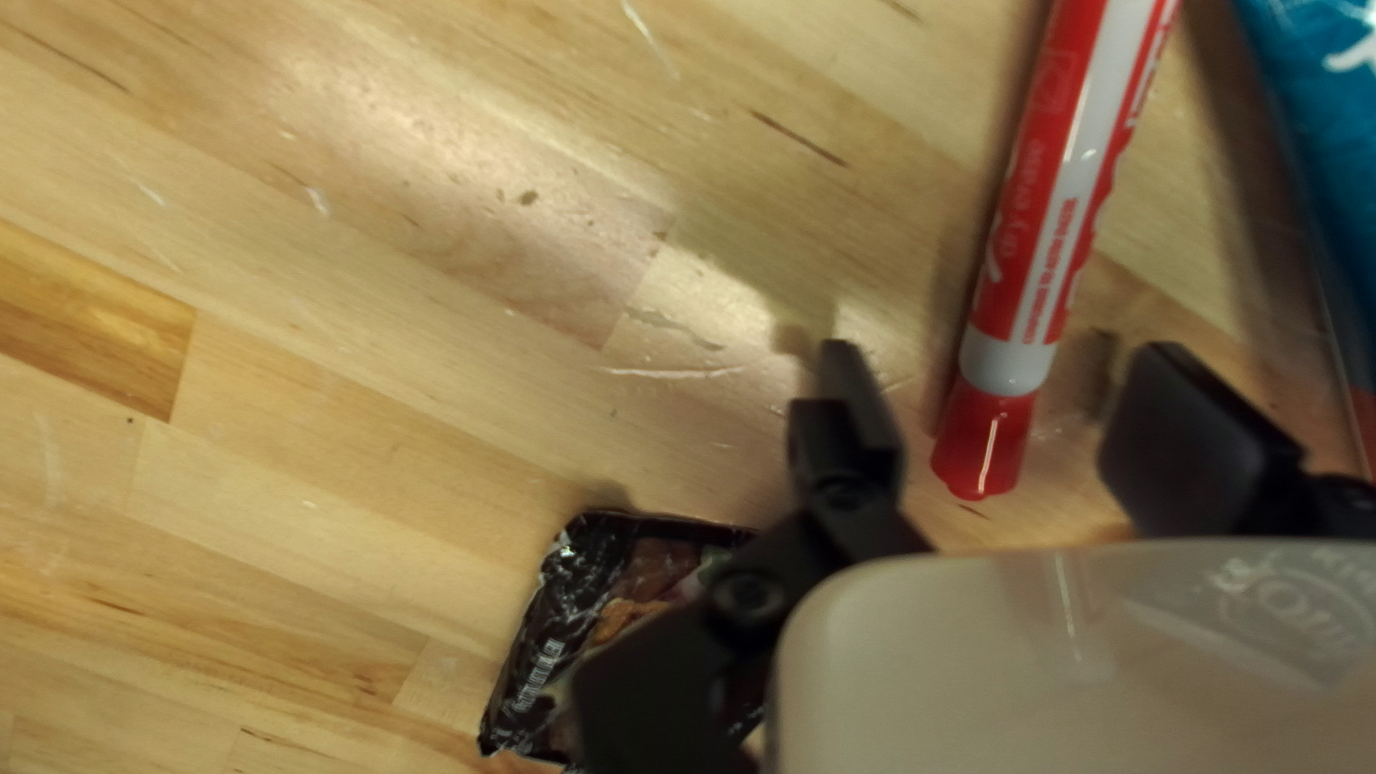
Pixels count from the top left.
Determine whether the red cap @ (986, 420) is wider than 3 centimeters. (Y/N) N
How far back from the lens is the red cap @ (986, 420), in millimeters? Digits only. 153
